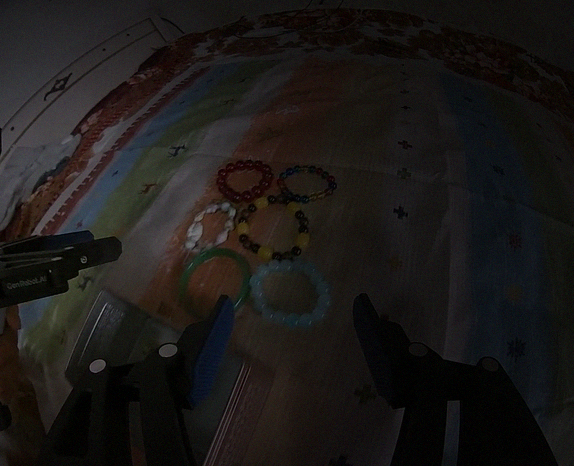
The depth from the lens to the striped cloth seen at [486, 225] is 211 mm.
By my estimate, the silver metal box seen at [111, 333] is 170 mm from the camera.
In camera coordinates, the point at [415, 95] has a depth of 367 mm.
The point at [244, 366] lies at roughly 121 mm from the camera.
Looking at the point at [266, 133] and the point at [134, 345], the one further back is the point at [266, 133].
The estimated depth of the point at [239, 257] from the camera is 239 mm.
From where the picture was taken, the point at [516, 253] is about 188 mm away.
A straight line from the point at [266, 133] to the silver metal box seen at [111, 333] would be 320 mm long.
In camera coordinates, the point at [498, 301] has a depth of 170 mm.
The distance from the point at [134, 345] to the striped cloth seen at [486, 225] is 374 mm.
